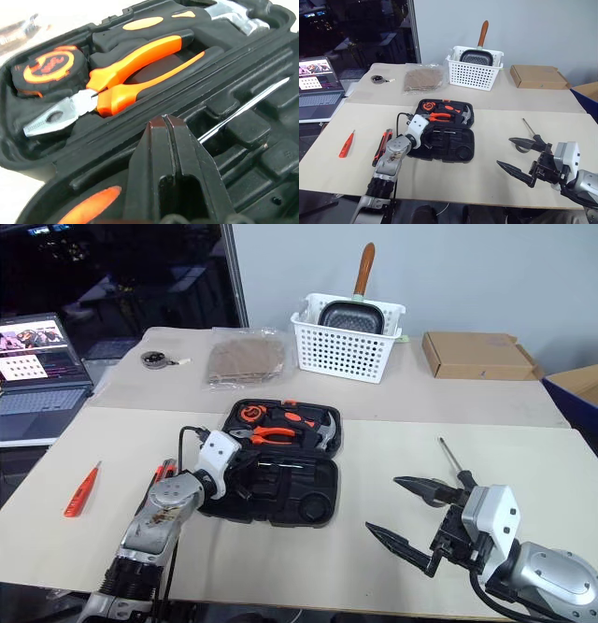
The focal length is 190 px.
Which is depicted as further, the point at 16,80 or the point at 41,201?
the point at 16,80

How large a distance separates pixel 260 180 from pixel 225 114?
3.8cm

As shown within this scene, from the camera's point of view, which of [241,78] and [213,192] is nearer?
[213,192]

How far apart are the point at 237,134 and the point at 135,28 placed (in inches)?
5.51

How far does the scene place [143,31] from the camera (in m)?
0.180

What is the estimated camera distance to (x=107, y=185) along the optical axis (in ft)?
0.261

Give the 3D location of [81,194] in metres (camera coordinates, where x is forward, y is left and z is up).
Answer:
(0.079, 0.029, -0.035)

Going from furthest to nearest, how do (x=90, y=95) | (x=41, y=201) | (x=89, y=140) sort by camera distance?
1. (x=90, y=95)
2. (x=89, y=140)
3. (x=41, y=201)

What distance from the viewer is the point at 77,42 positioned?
0.624ft

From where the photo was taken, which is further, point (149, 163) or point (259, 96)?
point (259, 96)

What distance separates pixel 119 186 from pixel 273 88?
11.3 cm

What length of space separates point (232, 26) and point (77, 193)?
0.174m

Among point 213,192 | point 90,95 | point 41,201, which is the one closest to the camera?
point 213,192

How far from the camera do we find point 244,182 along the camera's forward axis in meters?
0.095

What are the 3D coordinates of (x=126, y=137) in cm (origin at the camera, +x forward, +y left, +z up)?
(10.2, 1.2, -1.4)

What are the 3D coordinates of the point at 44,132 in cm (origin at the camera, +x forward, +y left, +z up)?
(11.7, 6.6, -1.3)

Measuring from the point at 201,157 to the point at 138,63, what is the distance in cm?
10.9

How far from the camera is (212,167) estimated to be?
0.059 metres

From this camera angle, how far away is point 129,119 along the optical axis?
0.109 metres

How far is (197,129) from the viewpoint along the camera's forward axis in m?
0.102

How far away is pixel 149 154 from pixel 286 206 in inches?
2.90

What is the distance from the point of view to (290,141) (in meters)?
0.097

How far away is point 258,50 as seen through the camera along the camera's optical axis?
13.1 cm
